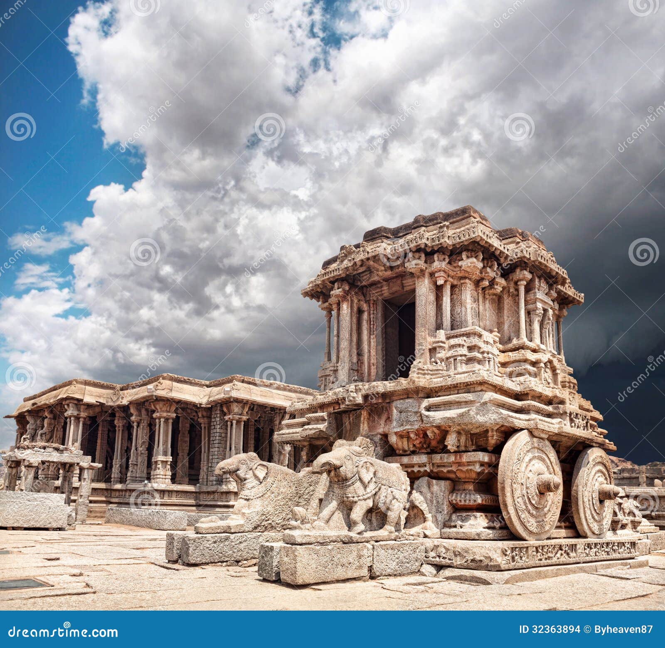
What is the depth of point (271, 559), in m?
6.406
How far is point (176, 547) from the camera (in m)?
7.625
